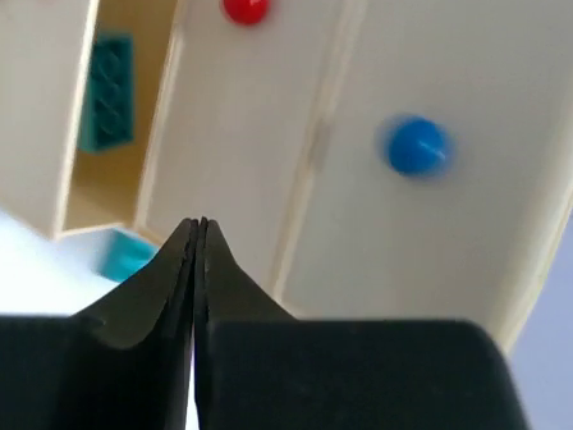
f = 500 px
Input: Starting above the teal-blue lego at (108, 114), does the gripper need to move left in the image to reach the red knob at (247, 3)? Format: JSON
Output: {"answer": "no"}
Input: If the robot visits the red knob first and then the teal-blue lego at (108, 114), which way does it travel between them, left or right? Format: JSON
Output: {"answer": "left"}
